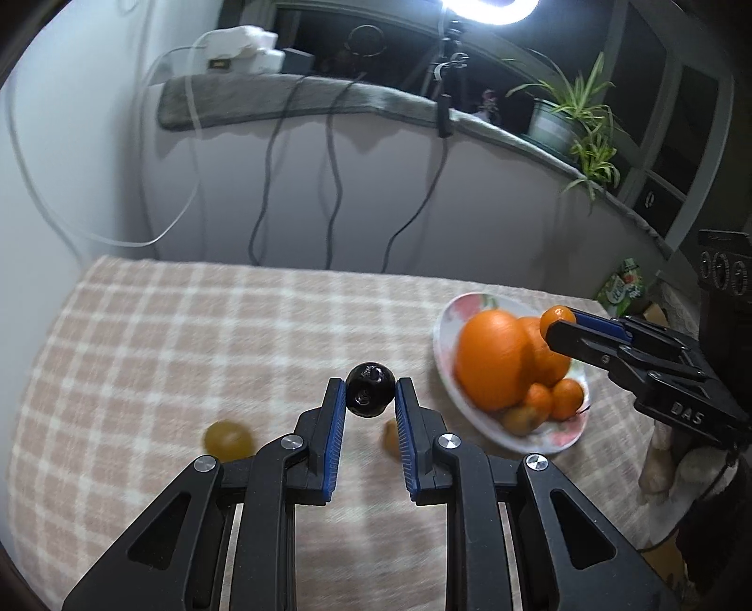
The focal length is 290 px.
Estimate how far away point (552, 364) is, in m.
0.209
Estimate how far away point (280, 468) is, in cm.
6.7
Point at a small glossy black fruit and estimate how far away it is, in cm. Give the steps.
Position in the image: (370, 389)
Edge pixels: (370, 362), (370, 418)
Size in pixels = 418 - 362 = 56 px
Real size: about 2.5 cm
Depth = focal length * real size / size in pixels = 290 * 2.5 / 56 = 12.9 cm
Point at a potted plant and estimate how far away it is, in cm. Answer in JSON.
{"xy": [564, 122], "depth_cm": 39.6}
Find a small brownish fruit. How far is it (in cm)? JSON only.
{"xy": [390, 437], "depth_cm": 17.8}
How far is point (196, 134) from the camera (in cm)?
30.1
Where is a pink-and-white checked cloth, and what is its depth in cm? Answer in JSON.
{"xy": [188, 339], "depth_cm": 20.5}
